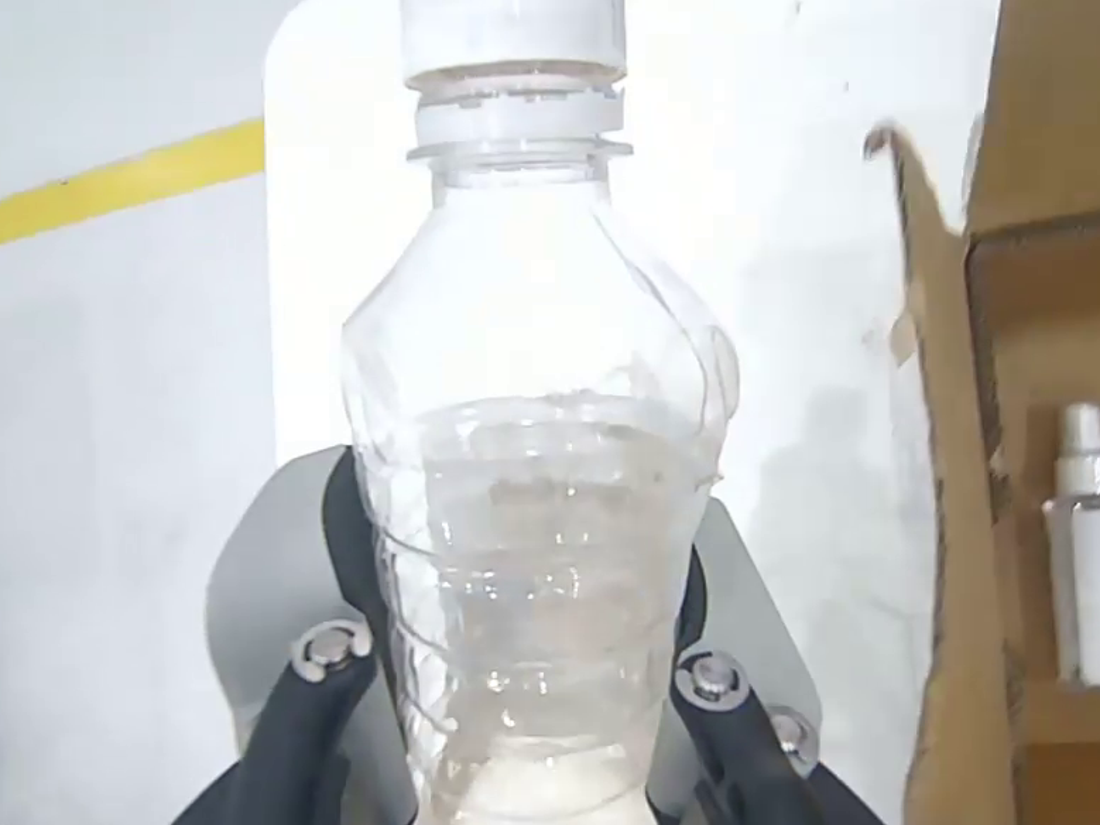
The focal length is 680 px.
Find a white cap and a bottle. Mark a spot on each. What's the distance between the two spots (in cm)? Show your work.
White cap: at (476, 9), depth ≈ 8.1 cm
Bottle: at (1097, 521), depth ≈ 30.6 cm
Difference across the image ≈ 28.0 cm
Depth difference = 30.6 − 8.1 = 22.5 cm
Total distance = √(difference across the image² + depth difference²) = √(28.0² + 22.5²) = 35.9 cm
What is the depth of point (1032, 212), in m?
0.207
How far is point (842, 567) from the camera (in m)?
0.381
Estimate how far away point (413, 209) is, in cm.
45.4
